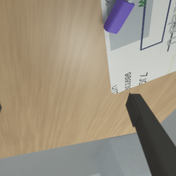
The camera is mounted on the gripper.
(1) Give me the range from the camera to the plug at [118, 15]. Give it in mm. Use a full sentence.
Solution: Seen from the camera, the plug at [118, 15] lies at a depth of 186 mm.
(2) closer to camera: the spot at [152, 108] or the spot at [15, 42]? Use a full sentence.
Solution: Between the spot at [15, 42] and the spot at [152, 108], the nearer to the camera turns out to be the spot at [15, 42].
(3) In the actual world, the spot at [152, 108] is how far from the plug at [118, 15], in mm? Use a full sentence.
Solution: Between the spot at [152, 108] and the plug at [118, 15], the distance is 299 mm.
